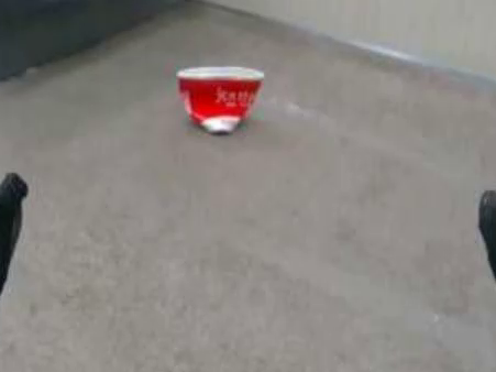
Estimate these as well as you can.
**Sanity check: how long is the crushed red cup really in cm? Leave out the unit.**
13.2

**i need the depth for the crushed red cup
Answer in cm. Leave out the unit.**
97.3

